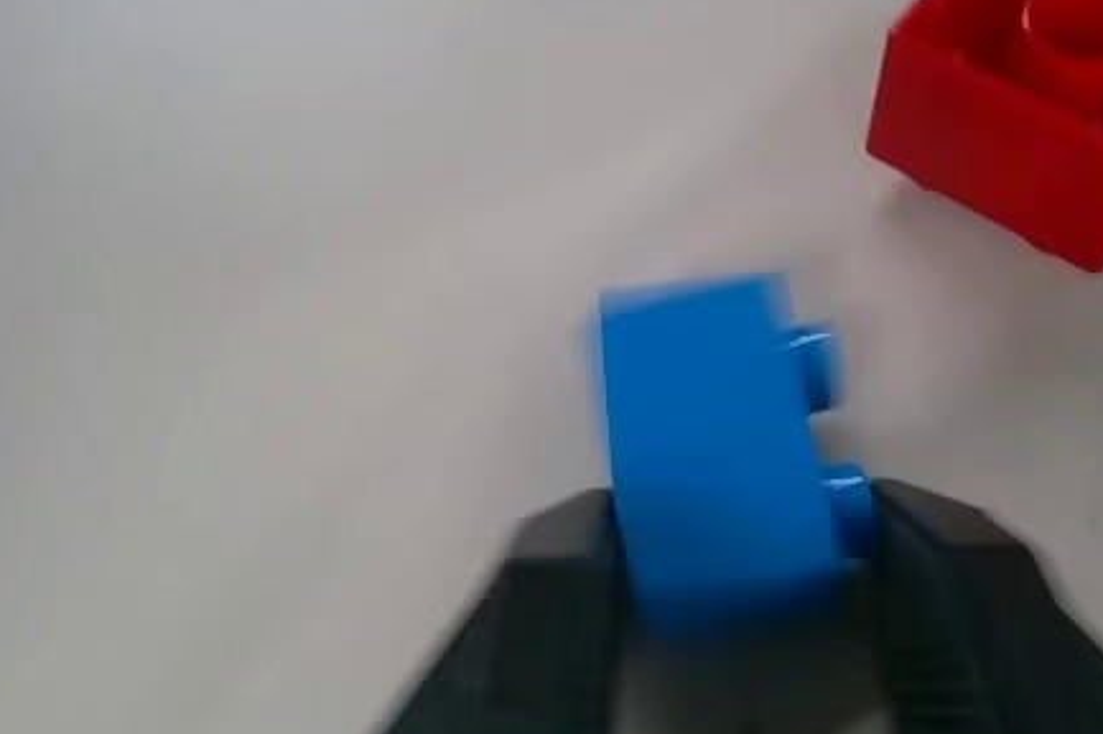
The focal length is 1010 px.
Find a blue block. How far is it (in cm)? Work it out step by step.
Location: (714, 452)
Edges: (701, 281), (764, 617)
Apparent span = sqrt((764 - 701)**2 + (617 - 281)**2) = 342 px
Real span ~ 3.4 cm
Depth = focal length * real span / apparent span = 1010 * 3.4 / 342 = 10.0 cm
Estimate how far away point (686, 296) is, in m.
0.103
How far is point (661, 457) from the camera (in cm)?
9.4
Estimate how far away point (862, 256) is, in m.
0.128
